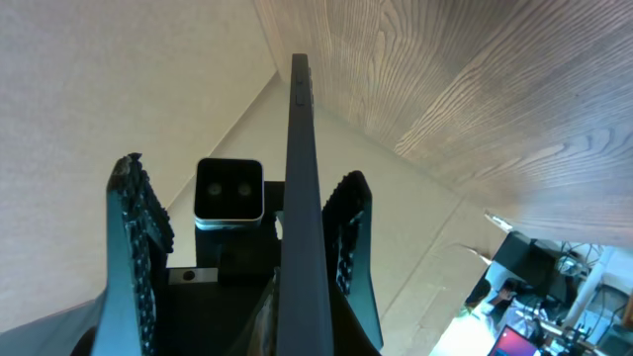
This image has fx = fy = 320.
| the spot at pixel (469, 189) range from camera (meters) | 0.77 |
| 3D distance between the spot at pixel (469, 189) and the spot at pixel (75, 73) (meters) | 0.79 |
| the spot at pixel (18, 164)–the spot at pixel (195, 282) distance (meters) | 0.40 |
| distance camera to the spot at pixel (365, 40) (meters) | 0.48 |
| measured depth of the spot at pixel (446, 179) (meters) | 0.81 |
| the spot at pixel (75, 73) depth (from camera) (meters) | 0.39 |
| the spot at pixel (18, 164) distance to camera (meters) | 0.39 |
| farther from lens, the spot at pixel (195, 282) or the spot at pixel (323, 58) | spot at pixel (323, 58) |
